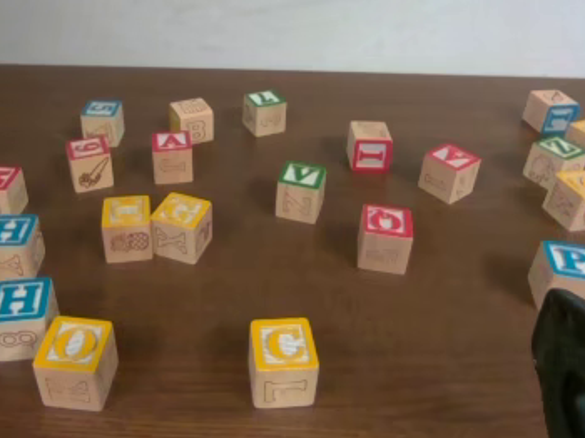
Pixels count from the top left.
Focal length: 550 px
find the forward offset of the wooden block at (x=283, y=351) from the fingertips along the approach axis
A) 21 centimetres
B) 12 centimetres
B
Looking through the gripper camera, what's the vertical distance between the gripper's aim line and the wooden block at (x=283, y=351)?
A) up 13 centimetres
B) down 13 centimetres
B
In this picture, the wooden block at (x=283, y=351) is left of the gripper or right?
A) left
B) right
B
